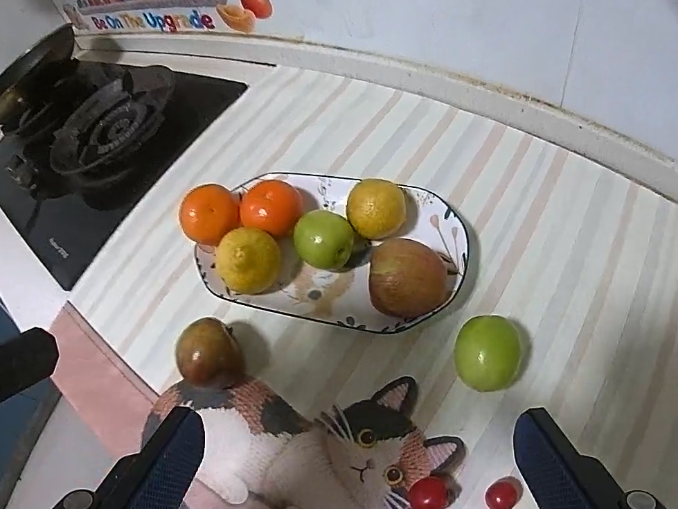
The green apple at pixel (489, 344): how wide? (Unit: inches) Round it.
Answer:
2
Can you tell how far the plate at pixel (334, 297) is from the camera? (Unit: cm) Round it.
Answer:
40
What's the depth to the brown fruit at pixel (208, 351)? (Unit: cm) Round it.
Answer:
35
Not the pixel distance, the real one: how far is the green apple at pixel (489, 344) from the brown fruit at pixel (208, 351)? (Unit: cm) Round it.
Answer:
23
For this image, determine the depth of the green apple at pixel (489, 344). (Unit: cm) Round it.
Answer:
32
